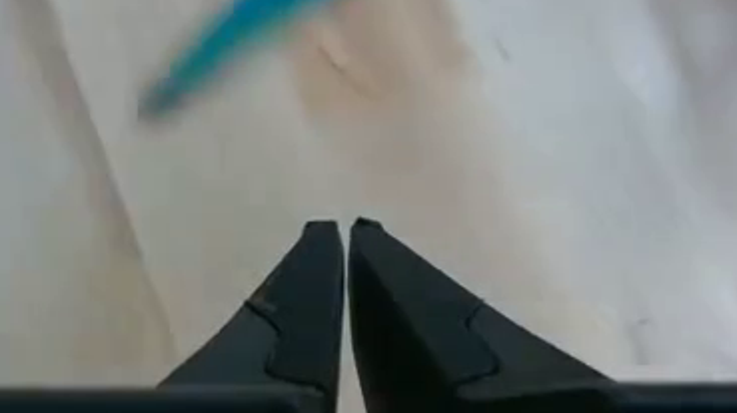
The actual distance between the spot at column 498, row 256 and the spot at column 648, row 232 is close to 1.6 inches.
The z-distance from the camera to the spot at column 372, row 164 is 5.7 inches.
Between the spot at column 124, row 212 and the spot at column 648, row 358, the one that comes first in depth is the spot at column 124, row 212.
Looking at the spot at column 150, row 78 and the spot at column 648, row 232, what sits nearer the lens is the spot at column 150, row 78.
From where the picture was taken, the spot at column 498, row 256 is about 6.0 inches away.
The distance between the lens and the spot at column 642, row 110 is 6.7 inches.
